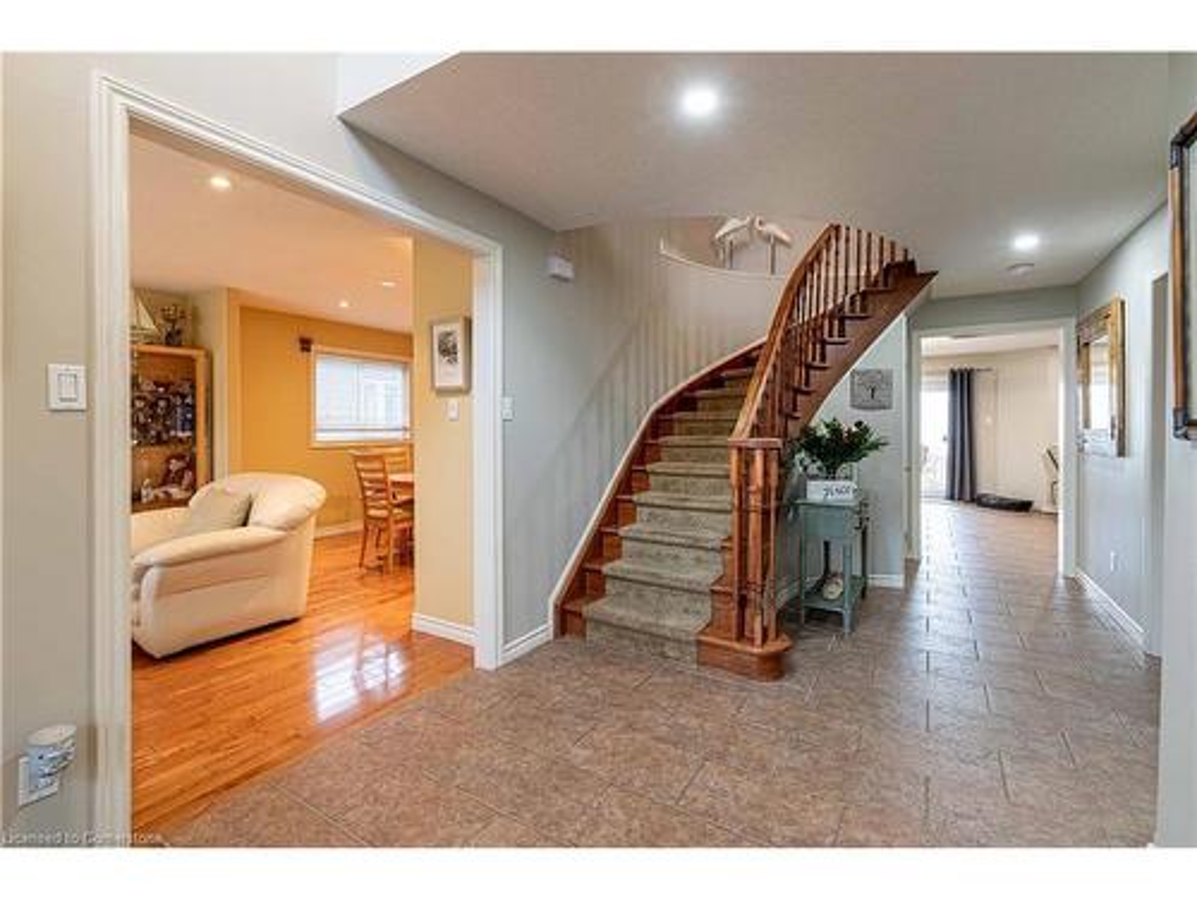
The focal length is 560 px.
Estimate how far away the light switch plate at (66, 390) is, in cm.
134.5
